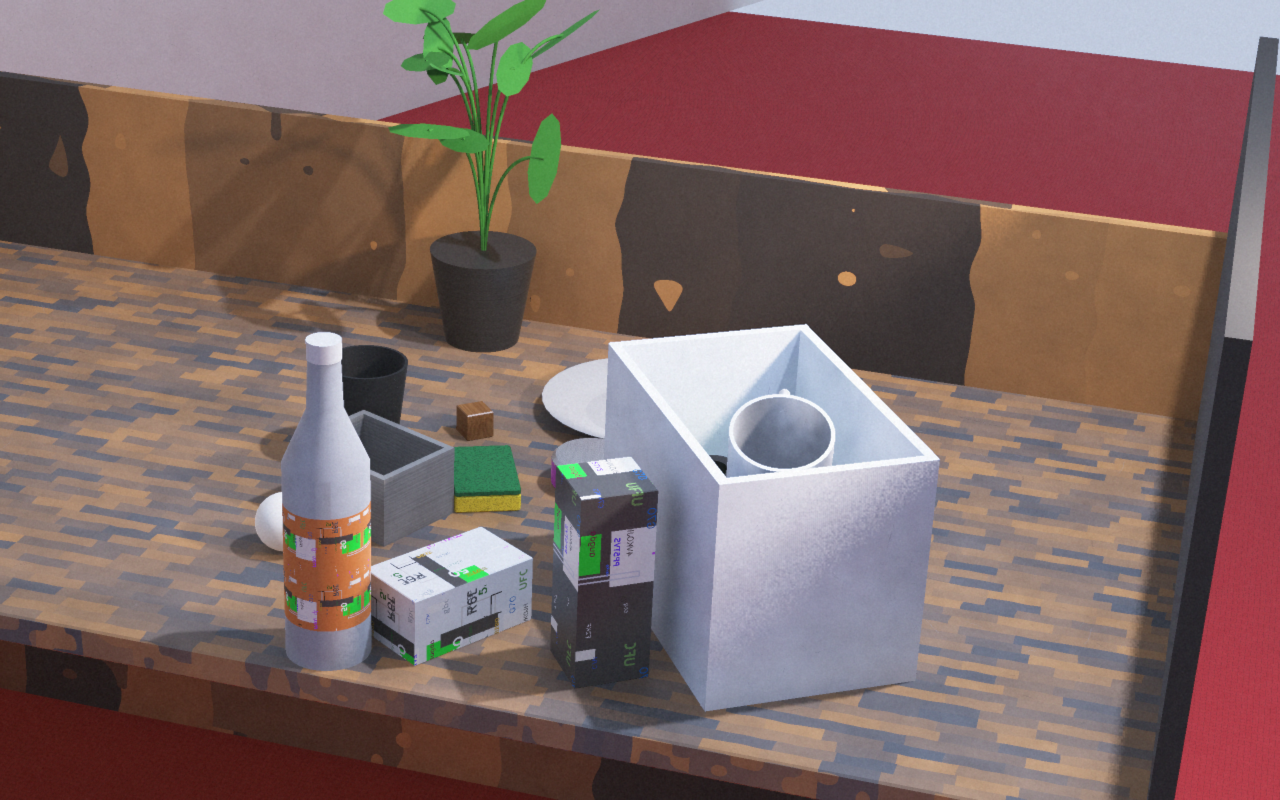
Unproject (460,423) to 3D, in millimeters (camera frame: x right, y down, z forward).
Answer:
(-192, 25, 2435)

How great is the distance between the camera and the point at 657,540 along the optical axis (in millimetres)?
2045

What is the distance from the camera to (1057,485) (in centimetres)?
239.2

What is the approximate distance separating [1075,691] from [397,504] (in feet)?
2.189

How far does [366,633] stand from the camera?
200.9 cm

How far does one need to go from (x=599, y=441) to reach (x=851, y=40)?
4.244 metres

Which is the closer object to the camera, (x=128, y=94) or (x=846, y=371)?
(x=846, y=371)

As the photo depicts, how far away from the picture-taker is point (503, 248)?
2.639m

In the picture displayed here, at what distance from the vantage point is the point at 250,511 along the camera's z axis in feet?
7.417

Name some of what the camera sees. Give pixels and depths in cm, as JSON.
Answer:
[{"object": "bottle", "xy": [326, 523], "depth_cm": 193.6}]

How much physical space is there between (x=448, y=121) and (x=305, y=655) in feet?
12.199

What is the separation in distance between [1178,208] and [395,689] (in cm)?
364.6

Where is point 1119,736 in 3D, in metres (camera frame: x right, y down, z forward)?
(0.413, 0.290, 1.957)

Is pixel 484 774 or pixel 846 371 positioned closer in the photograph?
pixel 846 371

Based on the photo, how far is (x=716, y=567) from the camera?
6.252ft

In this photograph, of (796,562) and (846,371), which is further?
(846,371)

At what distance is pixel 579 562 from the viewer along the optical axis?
193.5cm

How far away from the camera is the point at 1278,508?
3874 millimetres
